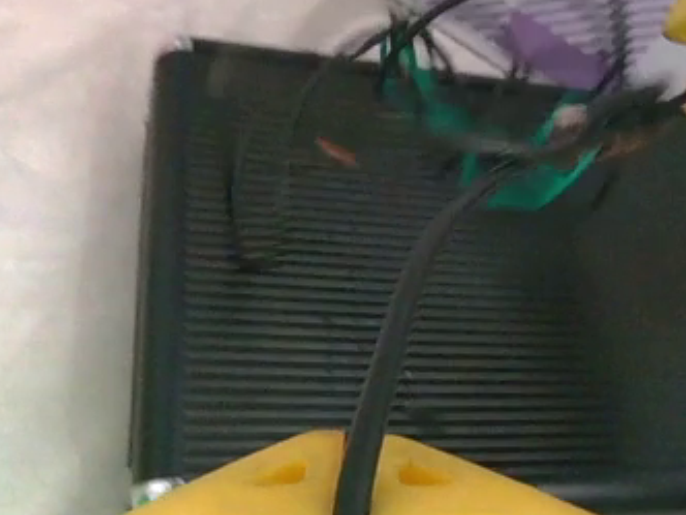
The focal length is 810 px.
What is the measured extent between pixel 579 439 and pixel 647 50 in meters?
0.316

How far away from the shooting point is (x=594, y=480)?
296 millimetres

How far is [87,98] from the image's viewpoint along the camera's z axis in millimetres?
393

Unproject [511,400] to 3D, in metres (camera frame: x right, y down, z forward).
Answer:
(0.061, 0.051, 0.302)

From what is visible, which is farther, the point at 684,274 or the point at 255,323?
the point at 684,274

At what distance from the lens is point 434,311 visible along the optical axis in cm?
31.1

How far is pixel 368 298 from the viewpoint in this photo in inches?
12.05

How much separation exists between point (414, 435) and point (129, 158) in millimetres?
192

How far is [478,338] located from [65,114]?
0.222 m

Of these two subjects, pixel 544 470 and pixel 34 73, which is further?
pixel 34 73

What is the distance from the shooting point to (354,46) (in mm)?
459

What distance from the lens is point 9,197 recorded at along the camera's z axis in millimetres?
356

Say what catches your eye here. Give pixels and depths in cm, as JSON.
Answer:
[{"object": "black-and-green knot", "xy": [511, 139], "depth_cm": 36.6}, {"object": "black box", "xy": [563, 358], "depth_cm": 31.7}]

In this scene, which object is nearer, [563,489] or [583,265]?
[563,489]

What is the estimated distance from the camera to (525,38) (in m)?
0.557

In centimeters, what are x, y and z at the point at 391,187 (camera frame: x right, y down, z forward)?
(2.0, -2.9, 33.4)

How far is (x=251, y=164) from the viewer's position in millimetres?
321

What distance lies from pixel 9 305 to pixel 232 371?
115 mm
